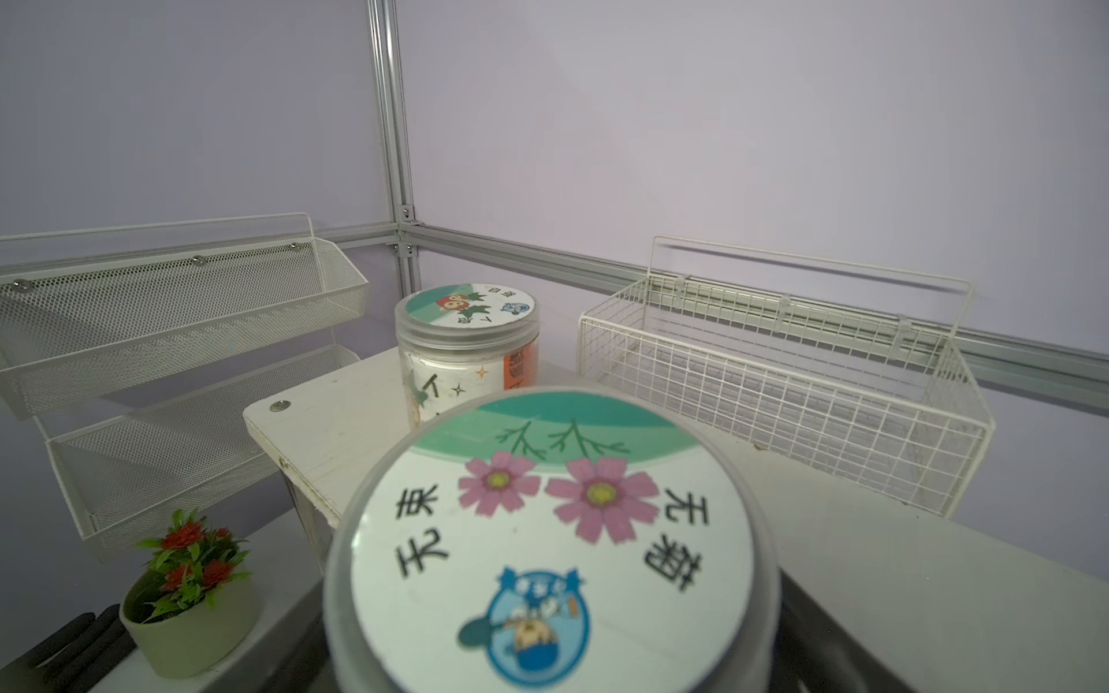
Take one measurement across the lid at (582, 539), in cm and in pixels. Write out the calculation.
Actual size ≈ 7.7 cm
Edges: (335, 539), (770, 539)
Apparent size = 770 − 335 = 435 px
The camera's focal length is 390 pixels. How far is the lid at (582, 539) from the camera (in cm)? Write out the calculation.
Distance from the camera = focal length × actual size ÷ apparent size = 390 × 7.7 ÷ 435 = 6.9 cm
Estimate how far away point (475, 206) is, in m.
0.615
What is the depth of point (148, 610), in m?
0.427
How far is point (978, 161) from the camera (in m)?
0.289
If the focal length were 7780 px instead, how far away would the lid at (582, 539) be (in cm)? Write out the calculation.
Distance from the camera = focal length × actual size ÷ apparent size = 7780 × 7.7 ÷ 435 = 137.7 cm
